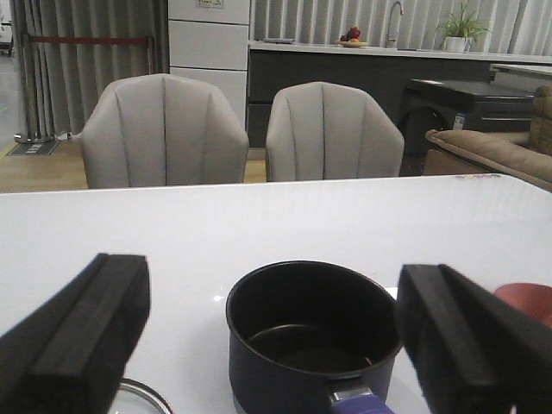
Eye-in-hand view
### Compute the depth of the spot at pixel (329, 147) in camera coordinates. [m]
1.47

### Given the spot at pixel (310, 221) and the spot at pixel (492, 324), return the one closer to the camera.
spot at pixel (492, 324)

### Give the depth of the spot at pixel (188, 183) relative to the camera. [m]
1.38

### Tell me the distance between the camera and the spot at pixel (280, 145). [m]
1.32

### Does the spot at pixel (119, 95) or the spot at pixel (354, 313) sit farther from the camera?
spot at pixel (119, 95)

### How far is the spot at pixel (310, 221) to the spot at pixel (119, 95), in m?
0.80

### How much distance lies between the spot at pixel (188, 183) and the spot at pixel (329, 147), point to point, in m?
0.50

